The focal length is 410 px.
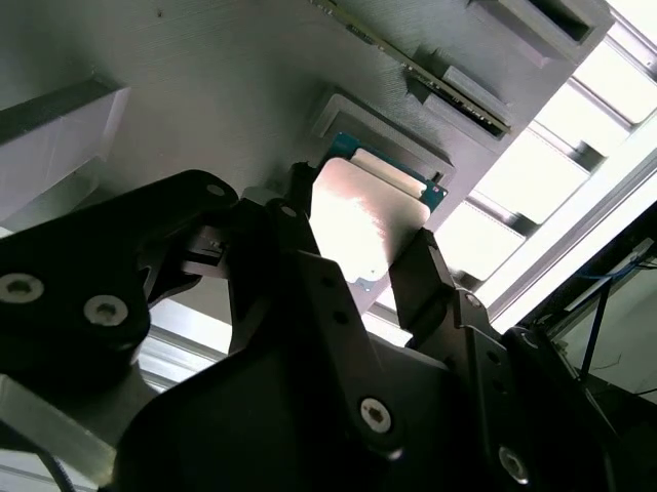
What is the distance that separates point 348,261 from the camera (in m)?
0.155

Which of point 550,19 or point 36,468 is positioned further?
point 36,468

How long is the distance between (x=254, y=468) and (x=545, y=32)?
14.1 cm

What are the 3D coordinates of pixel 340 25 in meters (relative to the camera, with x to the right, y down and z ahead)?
(0.005, -0.077, 0.142)

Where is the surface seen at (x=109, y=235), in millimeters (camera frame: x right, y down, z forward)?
(-43, -2, 79)

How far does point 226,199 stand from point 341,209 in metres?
0.048

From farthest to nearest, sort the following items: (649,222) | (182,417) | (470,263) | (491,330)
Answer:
(649,222) > (470,263) > (491,330) > (182,417)

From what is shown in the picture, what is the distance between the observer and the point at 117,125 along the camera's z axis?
0.162 m

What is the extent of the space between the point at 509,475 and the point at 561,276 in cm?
17.5

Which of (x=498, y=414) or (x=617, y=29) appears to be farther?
(x=617, y=29)

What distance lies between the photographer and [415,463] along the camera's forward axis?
0.065 m

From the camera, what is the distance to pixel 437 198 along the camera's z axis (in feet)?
0.500

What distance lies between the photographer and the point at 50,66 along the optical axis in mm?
150

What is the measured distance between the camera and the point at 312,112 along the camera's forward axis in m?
0.159

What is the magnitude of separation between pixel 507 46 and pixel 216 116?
0.112 metres

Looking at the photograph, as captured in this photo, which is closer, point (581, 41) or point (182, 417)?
point (182, 417)

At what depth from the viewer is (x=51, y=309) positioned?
0.060m

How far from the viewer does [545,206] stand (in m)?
0.190

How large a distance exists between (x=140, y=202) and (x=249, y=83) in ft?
0.266

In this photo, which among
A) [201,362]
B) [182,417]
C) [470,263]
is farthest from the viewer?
[201,362]

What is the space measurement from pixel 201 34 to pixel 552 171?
0.512ft

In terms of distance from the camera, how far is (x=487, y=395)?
0.080 m

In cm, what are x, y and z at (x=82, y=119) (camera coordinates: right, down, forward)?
(-8.3, -4.2, 13.6)
